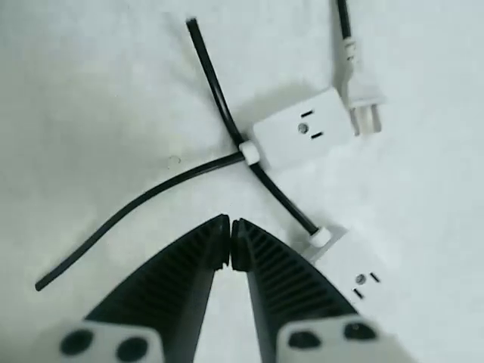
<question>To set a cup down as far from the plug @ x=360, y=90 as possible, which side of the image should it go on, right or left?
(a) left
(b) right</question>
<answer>a</answer>
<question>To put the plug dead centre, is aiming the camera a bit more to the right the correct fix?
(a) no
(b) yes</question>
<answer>b</answer>
